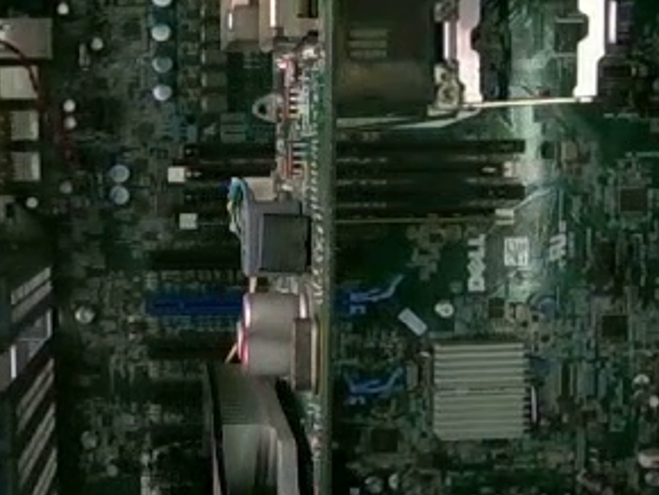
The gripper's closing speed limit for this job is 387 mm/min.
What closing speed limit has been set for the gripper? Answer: 387 mm/min
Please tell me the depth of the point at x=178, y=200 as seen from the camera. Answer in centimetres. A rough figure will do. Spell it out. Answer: Forty centimetres
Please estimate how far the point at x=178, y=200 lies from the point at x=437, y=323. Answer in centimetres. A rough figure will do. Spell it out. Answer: Thirteen centimetres
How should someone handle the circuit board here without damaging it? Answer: Ground yourself against static, hold it by its edges and avoid pressing on the components.
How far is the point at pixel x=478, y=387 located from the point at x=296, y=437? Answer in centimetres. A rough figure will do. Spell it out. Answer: Thirty centimetres
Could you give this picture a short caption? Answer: A close view of a green Dell circuit board with slots, connectors and a finned metal heatsink.
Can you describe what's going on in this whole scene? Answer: The camera looks down on a green computer motherboard crowded with chips, capacitors and slots. Another board stands on edge down the middle, with dark and grey parts attached to its left side. A silver finned heatsink sits at the lower right, and there are slotted metal parts along the left edge.
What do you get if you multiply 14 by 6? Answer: 84
